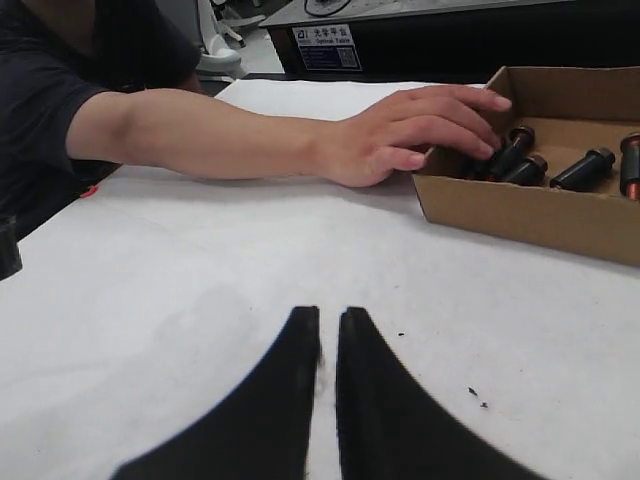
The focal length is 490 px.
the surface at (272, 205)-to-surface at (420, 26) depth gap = 10.0 centimetres.
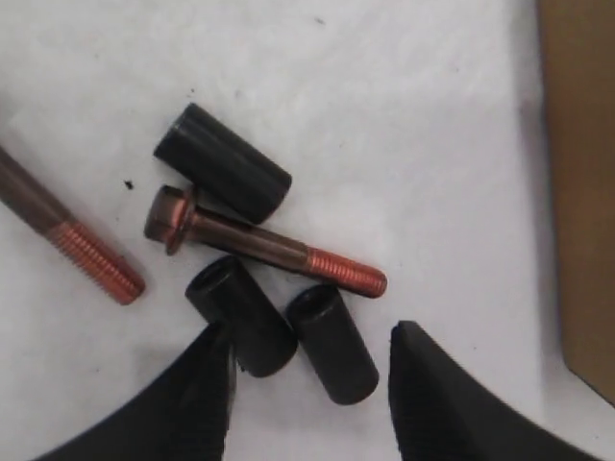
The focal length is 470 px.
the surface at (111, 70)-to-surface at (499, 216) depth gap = 3.7 centimetres.
